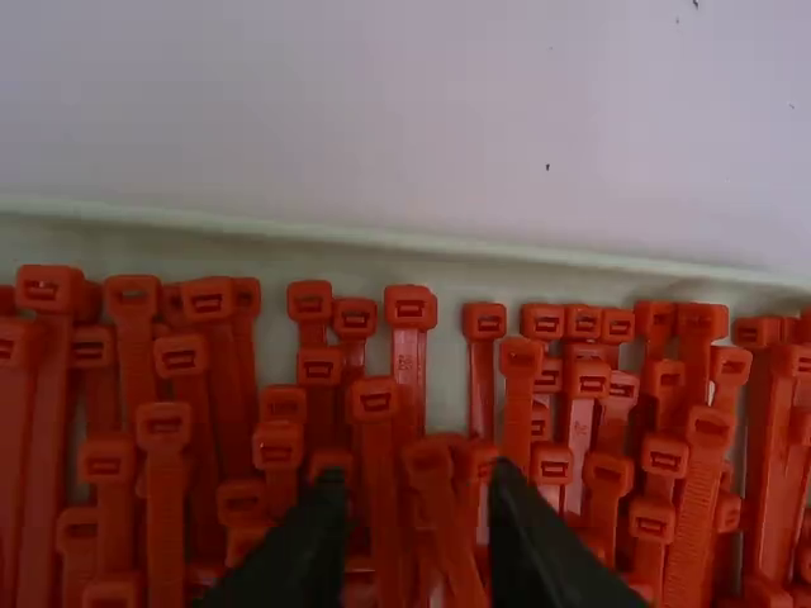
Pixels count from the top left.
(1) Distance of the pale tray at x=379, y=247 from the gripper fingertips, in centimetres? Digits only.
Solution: 4.9
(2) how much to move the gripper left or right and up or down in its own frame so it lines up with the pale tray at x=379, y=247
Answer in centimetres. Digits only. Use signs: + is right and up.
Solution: -0.8, 3.8
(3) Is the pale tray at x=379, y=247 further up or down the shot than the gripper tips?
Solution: up
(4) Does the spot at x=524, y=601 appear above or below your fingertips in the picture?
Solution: below
